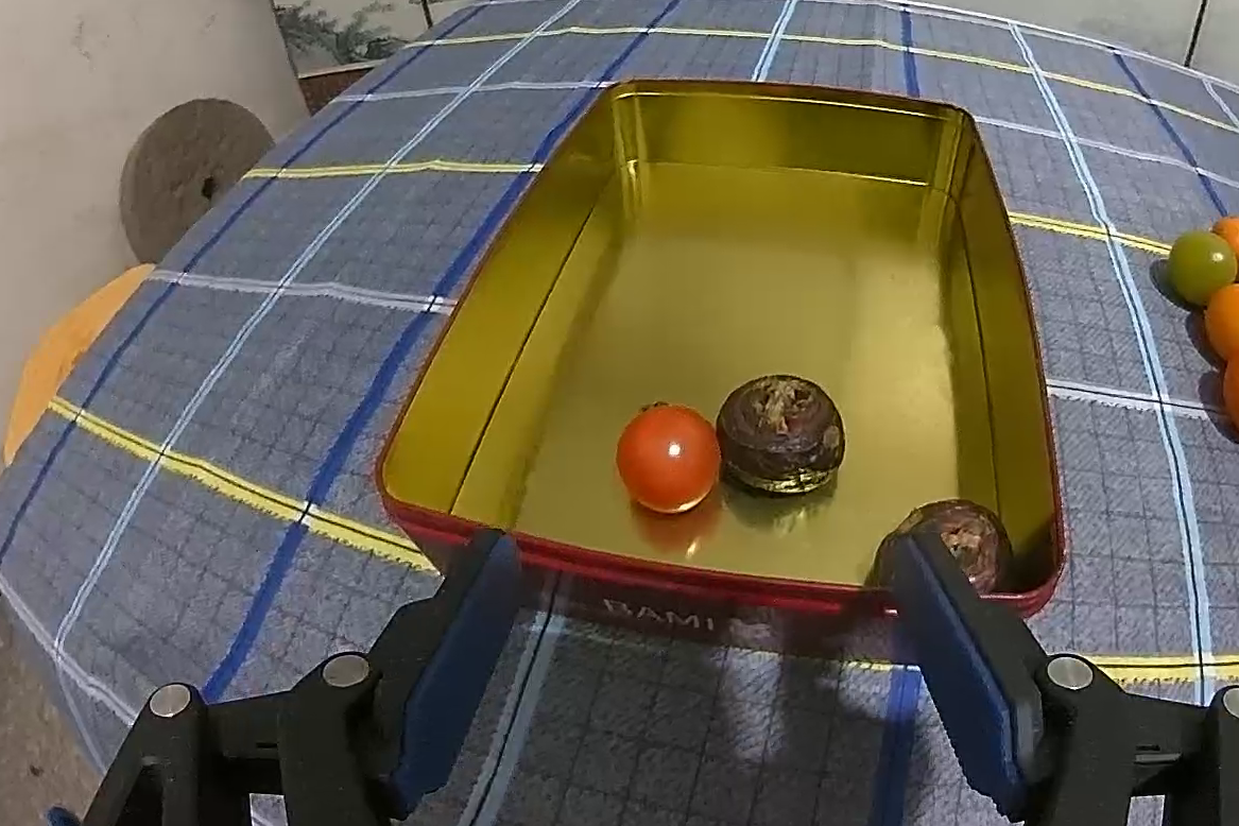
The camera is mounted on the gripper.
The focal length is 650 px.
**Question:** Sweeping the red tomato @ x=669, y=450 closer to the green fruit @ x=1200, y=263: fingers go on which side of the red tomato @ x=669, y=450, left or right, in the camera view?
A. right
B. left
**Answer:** B. left

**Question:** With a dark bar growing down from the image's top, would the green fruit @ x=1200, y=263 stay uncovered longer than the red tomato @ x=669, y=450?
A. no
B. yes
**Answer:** A. no

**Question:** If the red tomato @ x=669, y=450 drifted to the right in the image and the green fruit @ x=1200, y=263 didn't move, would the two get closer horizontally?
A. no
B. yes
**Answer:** B. yes

